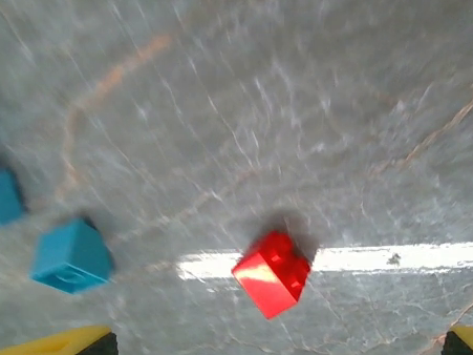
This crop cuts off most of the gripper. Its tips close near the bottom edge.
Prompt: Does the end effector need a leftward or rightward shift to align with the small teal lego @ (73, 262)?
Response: Left.

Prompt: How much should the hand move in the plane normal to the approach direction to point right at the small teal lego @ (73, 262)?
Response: 4.5 in to the left; 2.5 in down.

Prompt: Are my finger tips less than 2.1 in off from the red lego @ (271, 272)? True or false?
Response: False.

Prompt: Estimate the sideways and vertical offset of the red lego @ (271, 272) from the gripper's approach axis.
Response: 0.1 in to the left; 1.9 in down.

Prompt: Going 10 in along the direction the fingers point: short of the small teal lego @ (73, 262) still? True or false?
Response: False.

